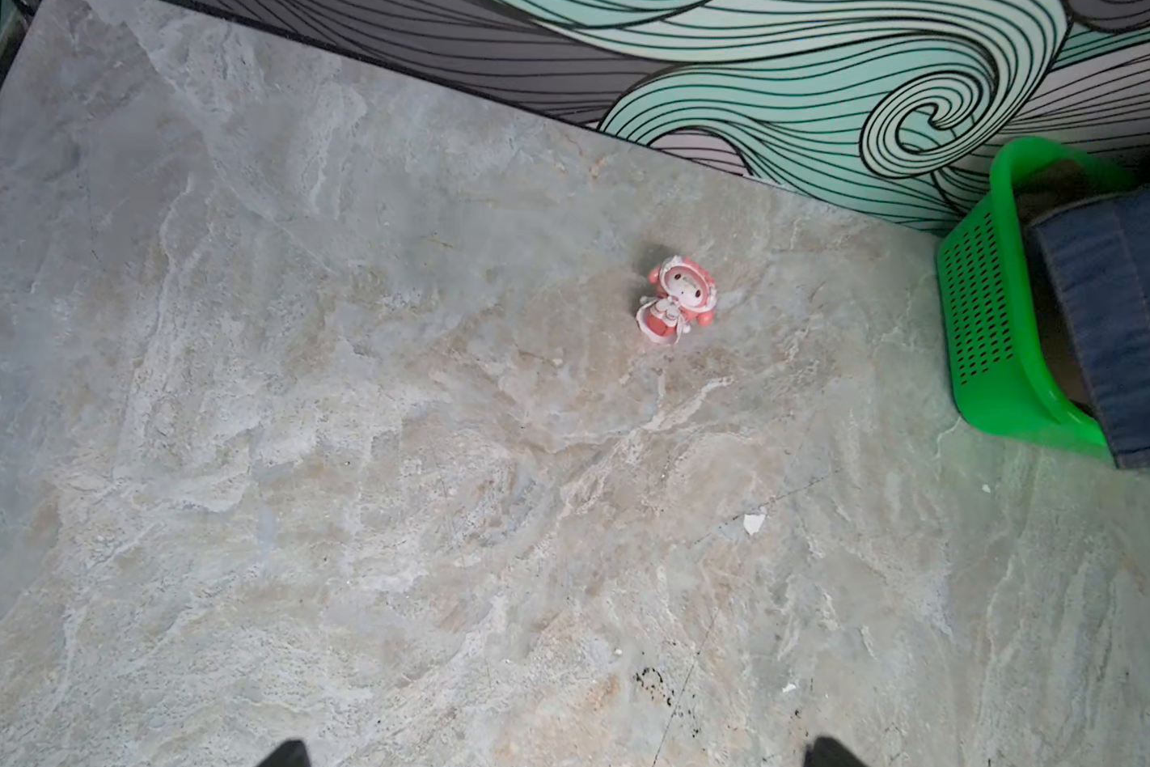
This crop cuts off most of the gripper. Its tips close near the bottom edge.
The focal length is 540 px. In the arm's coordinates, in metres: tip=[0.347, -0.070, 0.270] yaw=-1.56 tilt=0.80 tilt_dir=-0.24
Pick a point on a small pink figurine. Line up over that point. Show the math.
Small pink figurine: at (685, 286)
Where the gripper would land: (447, 673)
Gap right in the image ≈ 0.162 m
Gap up in the image ≈ 0.256 m
Image right, in the arm's axes = (cos(yaw), sin(yaw)) = (cos(-1.56), sin(-1.56)) = (0.011, -1.000)
Image up, in the arm's axes = (-sin(yaw), cos(yaw)) = (1.000, 0.011)
Move = gap right * image right + gap up * image up = 0.162 * (0.011, -1.000) + 0.256 * (1.000, 0.011) = (0.258, -0.159) m
New position = tip + move = (0.347, -0.070) + (0.258, -0.159) = (0.605, -0.229) m
Distance to move = sqrt(0.258^2 + (-0.159)^2) = 0.303 m
Lined up to begin with (within 0.02 m)? 0.303 >= 0.02, so no
